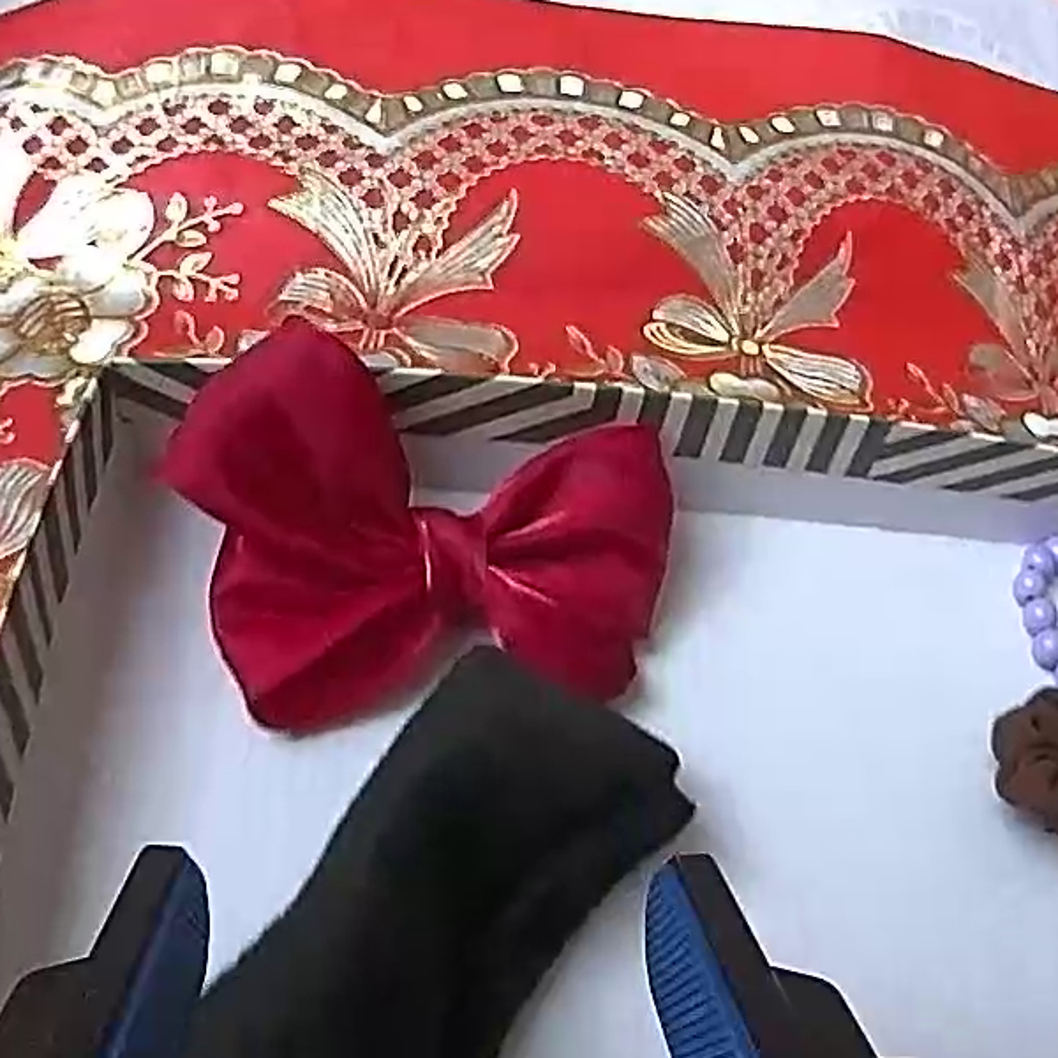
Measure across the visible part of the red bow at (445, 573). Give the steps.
Real size ~ 10.2 cm
Edge pixels: (177, 491), (644, 635)
Apparent size = sqrt((644 - 177)**2 + (635 - 491)**2) = 489 px
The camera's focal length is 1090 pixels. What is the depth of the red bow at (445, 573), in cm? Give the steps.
Depth = focal length * real size / apparent size = 1090 * 10.2 / 489 = 22.7 cm
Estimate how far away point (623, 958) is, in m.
0.197
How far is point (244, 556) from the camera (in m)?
0.222
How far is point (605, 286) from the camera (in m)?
0.299
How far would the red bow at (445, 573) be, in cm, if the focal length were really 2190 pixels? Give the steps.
Depth = focal length * real size / apparent size = 2190 * 10.2 / 489 = 45.7 cm
